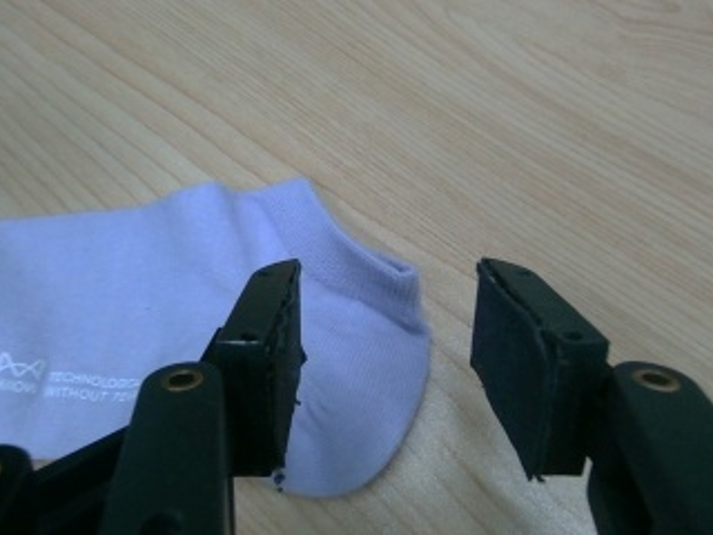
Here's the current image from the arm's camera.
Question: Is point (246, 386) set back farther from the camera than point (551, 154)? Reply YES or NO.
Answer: NO

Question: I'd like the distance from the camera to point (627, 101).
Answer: 17.4 cm

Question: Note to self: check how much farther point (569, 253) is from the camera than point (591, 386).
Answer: 7.7 cm

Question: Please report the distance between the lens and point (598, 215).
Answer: 15.3 cm

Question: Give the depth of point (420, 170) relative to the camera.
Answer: 16.7 cm

